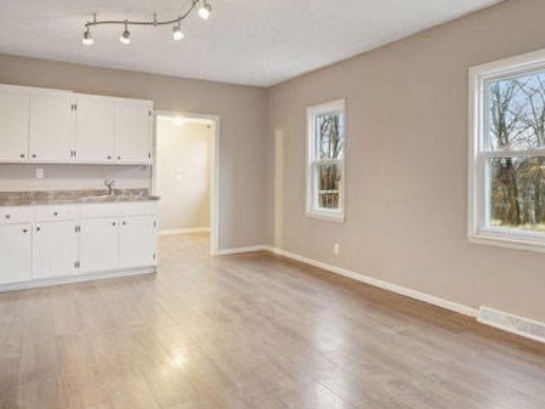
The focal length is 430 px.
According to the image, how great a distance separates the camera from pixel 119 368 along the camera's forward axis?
299 cm

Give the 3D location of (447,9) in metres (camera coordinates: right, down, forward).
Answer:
(1.50, -1.68, 3.43)

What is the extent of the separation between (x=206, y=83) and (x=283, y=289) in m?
3.47

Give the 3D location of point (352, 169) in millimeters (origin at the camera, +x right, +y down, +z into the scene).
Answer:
(991, -429, 5098)

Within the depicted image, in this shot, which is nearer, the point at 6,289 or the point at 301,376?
the point at 301,376

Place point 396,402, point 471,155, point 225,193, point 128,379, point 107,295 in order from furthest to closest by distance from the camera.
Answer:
point 225,193
point 107,295
point 471,155
point 128,379
point 396,402

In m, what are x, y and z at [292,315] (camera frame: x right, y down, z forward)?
(0.20, 0.99, 3.88)

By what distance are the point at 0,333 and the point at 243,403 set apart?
234 centimetres

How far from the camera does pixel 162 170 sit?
9021mm

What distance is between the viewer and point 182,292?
4760 mm

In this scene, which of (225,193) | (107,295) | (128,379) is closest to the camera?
(128,379)

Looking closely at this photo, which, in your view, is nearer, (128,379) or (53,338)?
(128,379)

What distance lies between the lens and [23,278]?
5052 mm

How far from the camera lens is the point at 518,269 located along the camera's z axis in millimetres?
3194

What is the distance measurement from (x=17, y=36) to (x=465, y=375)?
519 cm

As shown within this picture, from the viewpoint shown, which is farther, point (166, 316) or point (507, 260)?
point (166, 316)

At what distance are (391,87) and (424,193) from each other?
1242 millimetres

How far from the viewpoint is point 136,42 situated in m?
4.75

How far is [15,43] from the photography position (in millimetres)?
4969

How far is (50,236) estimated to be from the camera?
5.17 metres

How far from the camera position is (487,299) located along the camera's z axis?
3463 mm

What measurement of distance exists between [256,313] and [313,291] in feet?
2.95

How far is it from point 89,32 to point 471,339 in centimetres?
430
